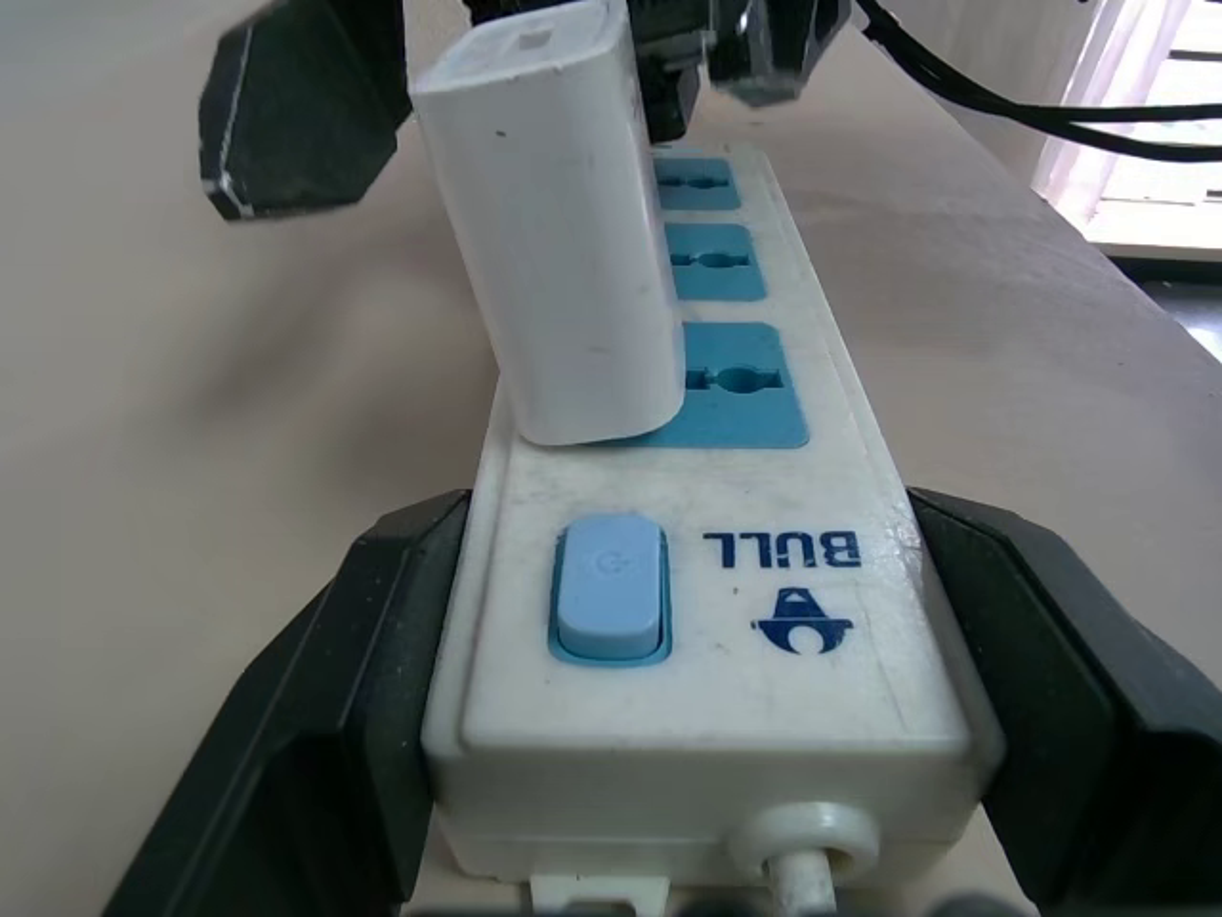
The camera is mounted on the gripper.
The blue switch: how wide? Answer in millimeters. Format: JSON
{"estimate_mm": 12}

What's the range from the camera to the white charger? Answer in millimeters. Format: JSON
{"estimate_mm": 82}

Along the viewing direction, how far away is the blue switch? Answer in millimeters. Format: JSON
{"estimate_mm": 80}

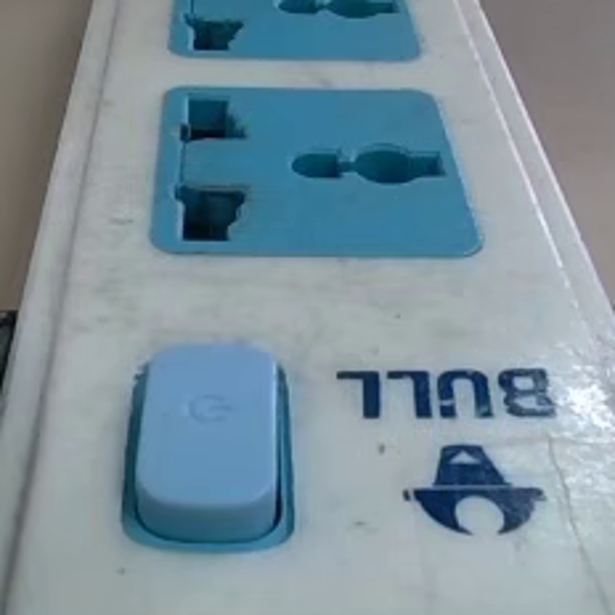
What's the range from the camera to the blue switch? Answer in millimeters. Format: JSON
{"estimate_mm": 80}

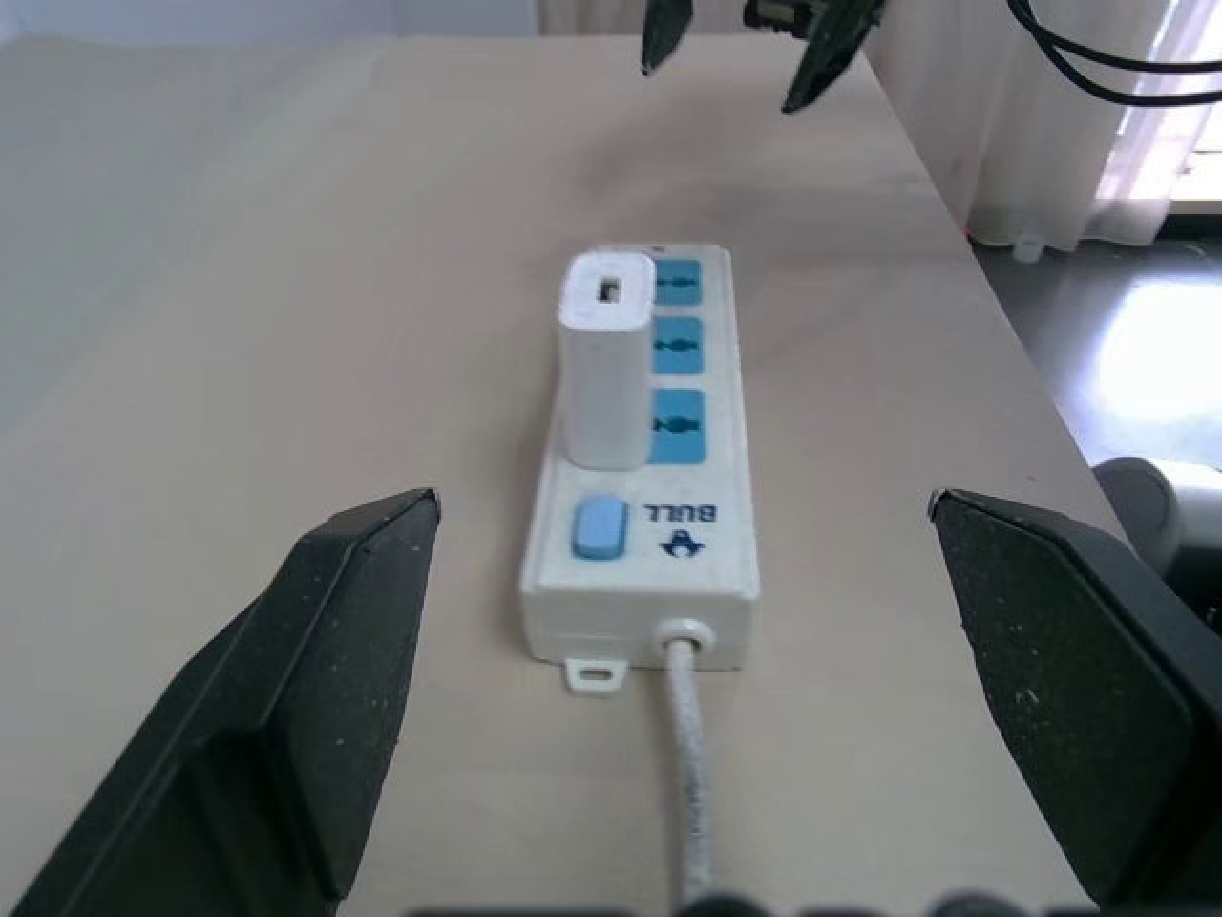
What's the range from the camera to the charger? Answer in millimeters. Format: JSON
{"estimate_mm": 179}

